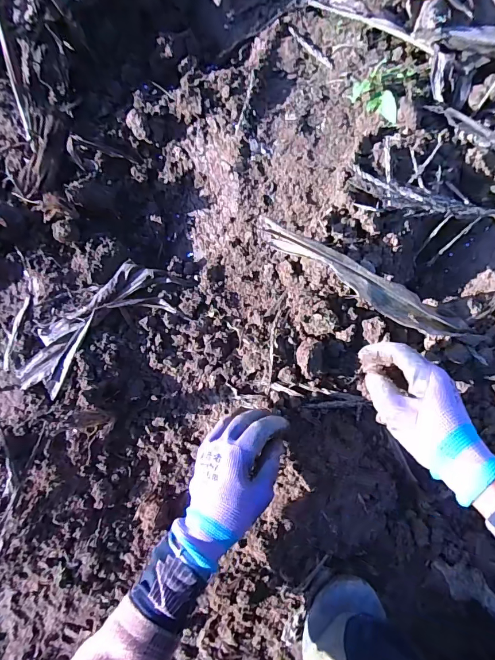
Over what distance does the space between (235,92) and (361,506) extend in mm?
543

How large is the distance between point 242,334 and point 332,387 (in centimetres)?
13.2

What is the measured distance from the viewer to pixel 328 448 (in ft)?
1.435

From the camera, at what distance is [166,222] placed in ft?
1.858

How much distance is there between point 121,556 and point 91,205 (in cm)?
46.1

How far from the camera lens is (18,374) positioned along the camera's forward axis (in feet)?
1.660

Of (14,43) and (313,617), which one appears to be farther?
(14,43)

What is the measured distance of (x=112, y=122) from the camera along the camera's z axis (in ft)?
1.793

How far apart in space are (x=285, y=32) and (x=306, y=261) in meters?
0.349

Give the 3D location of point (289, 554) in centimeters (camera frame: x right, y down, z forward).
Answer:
(4.8, 25.7, 41.4)

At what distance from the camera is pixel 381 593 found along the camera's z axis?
0.427 metres

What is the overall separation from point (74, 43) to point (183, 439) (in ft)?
1.782

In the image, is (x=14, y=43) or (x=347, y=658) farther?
(x=14, y=43)

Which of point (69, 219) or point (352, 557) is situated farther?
point (69, 219)

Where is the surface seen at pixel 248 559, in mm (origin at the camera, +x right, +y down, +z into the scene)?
(2, 274, 432)

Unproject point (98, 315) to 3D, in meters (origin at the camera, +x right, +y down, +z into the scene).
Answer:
(-0.194, -0.017, 0.499)

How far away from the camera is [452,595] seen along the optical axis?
404 mm

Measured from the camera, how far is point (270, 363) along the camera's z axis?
1.502 ft

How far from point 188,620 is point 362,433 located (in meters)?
0.317

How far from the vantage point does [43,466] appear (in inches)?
19.29

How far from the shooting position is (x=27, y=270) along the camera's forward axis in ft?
1.698
